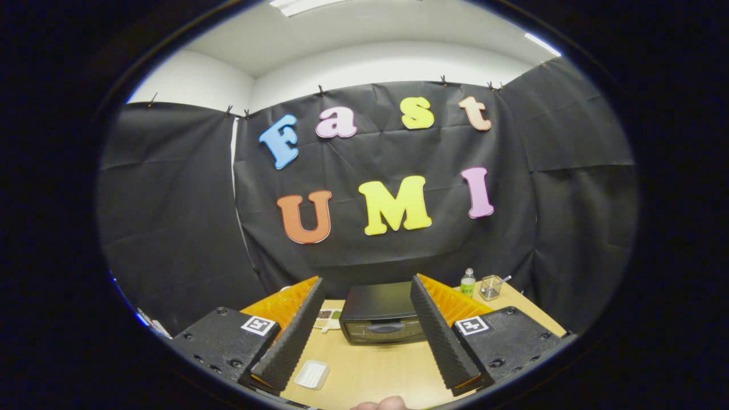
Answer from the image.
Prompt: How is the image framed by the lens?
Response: Circular fisheye view with dark edges

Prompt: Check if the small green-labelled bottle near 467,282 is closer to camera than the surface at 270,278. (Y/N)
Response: Y

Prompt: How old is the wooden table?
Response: I can't tell the table's age from a photo.

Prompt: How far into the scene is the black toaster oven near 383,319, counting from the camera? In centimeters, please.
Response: About 43.8 cm

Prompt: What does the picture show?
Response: A fisheye view past two gripper jaws shows a wooden table with a black box-shaped appliance and a few small items, in front of black curtains with colourful letters spelling "Fast UMI".

